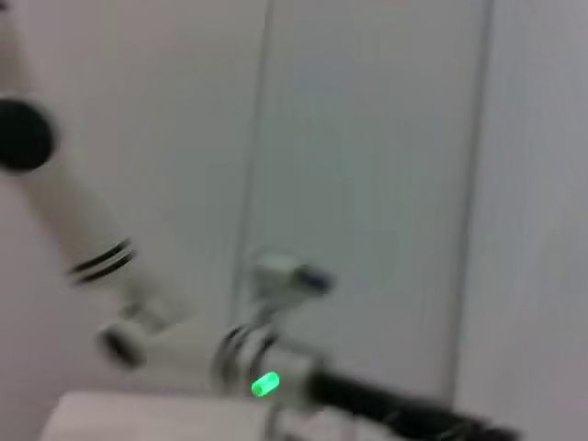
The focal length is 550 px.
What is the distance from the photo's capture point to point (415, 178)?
951 millimetres

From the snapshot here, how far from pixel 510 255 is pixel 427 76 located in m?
0.33

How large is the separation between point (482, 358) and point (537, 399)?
0.10 m

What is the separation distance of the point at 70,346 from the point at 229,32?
1.700ft

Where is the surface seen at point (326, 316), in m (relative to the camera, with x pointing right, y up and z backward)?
(0.043, -0.153, -0.906)

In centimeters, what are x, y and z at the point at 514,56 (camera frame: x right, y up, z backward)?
(35.4, 27.4, -92.5)

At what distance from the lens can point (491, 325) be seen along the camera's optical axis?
90.4 centimetres

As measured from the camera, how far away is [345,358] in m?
0.92

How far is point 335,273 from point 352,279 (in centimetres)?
3.1

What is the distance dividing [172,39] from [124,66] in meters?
0.08

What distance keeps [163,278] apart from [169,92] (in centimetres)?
27.7

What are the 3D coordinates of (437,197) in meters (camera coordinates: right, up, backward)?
(0.238, 0.045, -0.962)

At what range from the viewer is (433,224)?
96.0 cm

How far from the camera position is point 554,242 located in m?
0.84

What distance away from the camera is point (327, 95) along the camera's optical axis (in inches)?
35.62

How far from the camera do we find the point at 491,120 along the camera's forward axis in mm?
945

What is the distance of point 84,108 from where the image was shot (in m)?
0.79

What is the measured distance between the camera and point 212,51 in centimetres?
84.9
